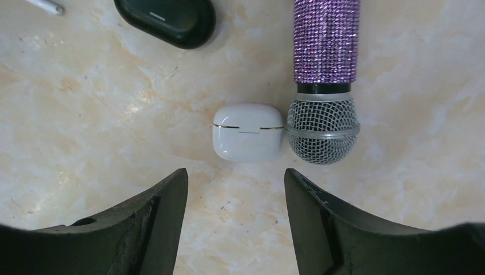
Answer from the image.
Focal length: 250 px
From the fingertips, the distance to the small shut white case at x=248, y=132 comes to 4.0 cm.
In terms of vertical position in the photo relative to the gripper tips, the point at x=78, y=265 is further down.
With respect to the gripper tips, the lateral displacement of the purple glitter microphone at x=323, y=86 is 5.5 cm to the right.
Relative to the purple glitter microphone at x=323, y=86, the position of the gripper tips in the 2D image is lower.
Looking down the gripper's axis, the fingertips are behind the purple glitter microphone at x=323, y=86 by 4.4 cm.
